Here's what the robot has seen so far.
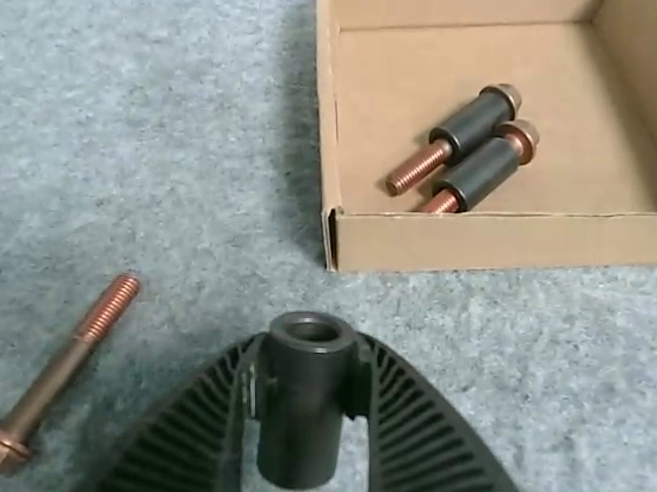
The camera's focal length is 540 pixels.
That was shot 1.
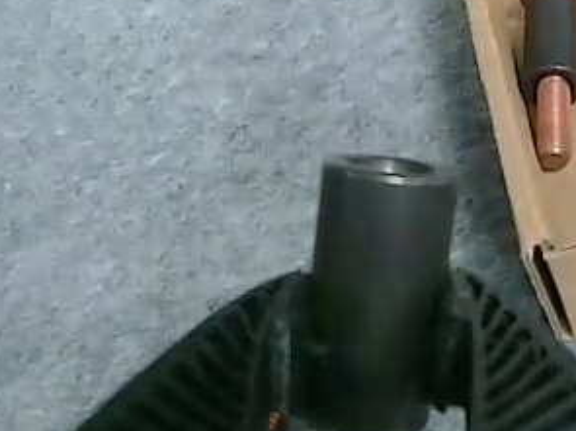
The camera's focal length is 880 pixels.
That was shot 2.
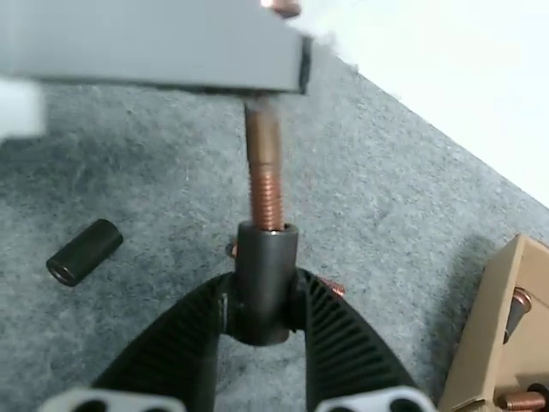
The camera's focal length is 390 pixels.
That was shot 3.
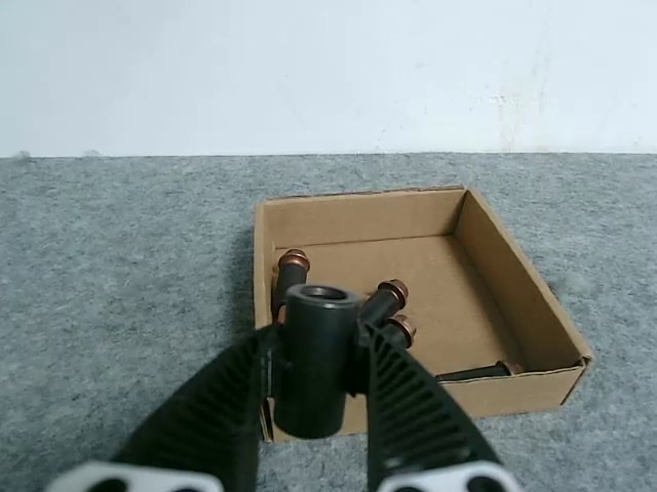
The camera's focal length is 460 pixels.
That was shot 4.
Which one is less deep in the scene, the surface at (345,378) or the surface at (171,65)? surface at (345,378)
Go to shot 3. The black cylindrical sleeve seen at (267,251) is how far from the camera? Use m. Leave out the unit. 0.113
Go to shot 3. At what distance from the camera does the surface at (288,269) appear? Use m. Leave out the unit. 0.118
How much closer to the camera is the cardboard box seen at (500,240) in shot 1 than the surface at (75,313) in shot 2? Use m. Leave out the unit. 0.096
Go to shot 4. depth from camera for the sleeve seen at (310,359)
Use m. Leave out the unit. 0.119
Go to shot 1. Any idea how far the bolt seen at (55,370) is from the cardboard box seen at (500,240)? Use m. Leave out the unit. 0.154
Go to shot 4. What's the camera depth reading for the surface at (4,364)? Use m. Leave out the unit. 0.247
